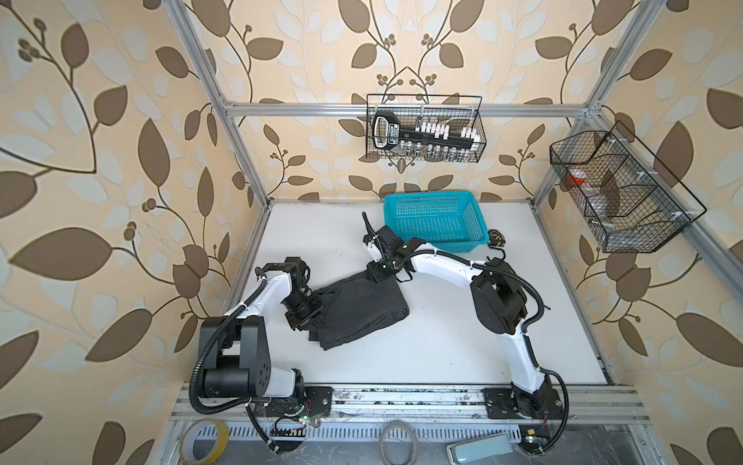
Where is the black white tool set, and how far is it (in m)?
(387, 133), 0.866 m
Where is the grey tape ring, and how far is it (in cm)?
(396, 422), 73.5 cm
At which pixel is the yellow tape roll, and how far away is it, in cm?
(187, 440), 67.6 cm
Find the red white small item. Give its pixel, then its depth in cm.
(575, 174), 89.2 cm
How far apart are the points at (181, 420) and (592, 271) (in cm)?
128.8
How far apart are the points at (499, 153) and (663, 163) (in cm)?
48.3
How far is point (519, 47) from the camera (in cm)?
80.8
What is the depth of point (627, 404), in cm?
76.6
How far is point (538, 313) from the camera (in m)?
0.52
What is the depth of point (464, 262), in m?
0.60
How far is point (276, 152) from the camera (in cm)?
108.0
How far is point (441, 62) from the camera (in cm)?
84.2
